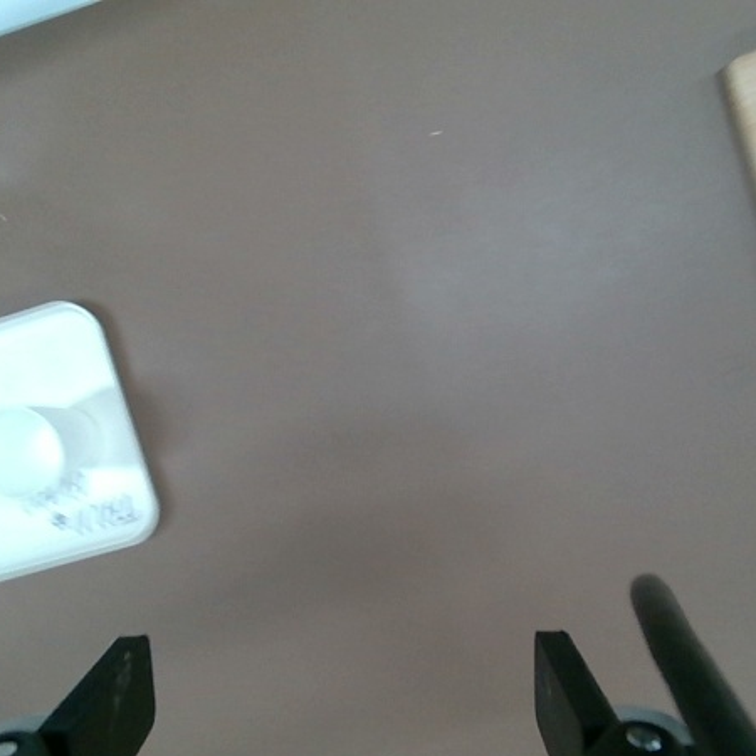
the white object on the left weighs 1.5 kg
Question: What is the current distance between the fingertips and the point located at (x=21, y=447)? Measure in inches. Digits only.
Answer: 17.5

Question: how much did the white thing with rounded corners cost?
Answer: can't tell from the photo

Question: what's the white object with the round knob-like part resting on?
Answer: it's resting on a plain brownish-grey surface.

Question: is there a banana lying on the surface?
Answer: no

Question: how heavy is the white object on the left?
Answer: 1.5 kg

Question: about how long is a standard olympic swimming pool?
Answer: 50 meters

